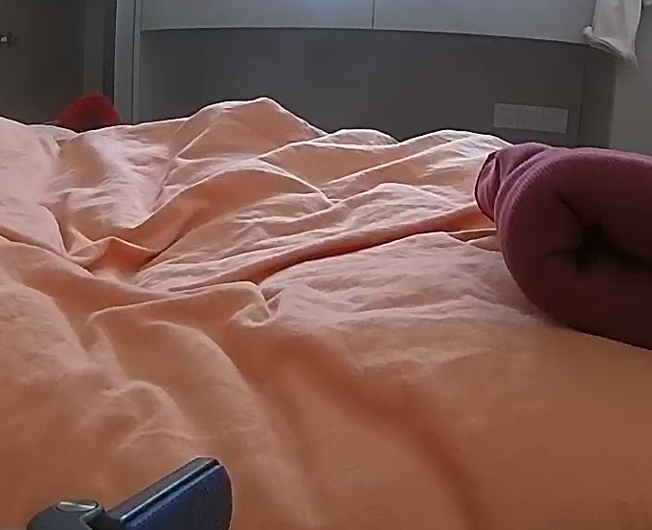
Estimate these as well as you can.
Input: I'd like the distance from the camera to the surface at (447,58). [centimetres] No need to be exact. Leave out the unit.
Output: 229
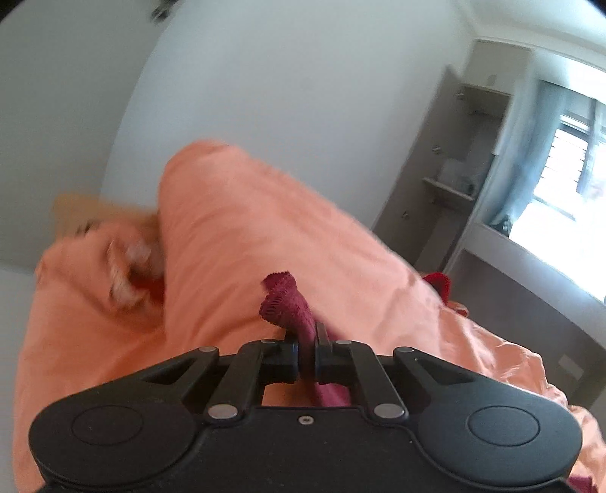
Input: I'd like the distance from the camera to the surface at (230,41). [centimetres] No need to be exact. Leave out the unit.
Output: 85
